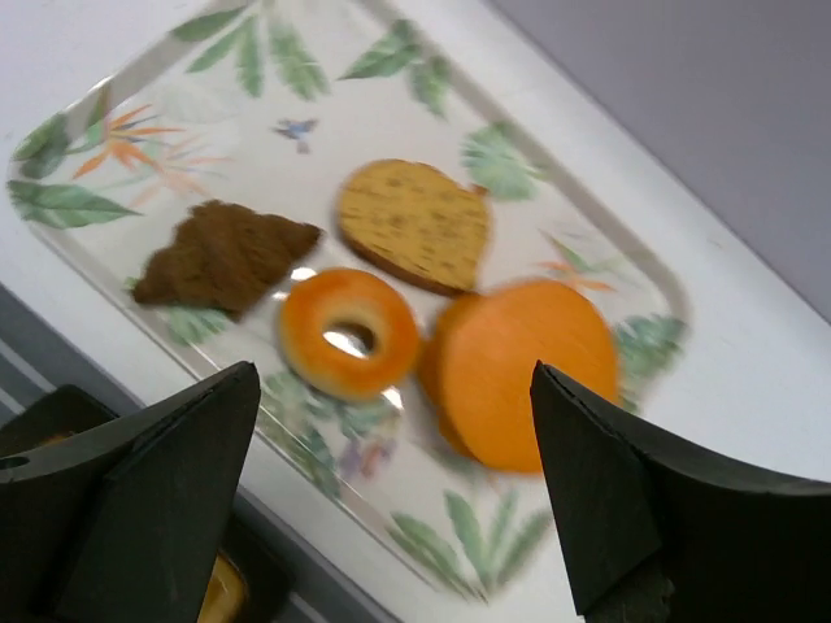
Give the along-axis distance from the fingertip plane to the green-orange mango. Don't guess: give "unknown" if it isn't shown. unknown
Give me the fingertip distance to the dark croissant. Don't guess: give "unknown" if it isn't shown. 198 millimetres
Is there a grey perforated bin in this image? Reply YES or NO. NO
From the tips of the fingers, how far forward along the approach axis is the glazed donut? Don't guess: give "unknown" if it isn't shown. 126 millimetres
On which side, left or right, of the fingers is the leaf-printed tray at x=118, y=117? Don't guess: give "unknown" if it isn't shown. left
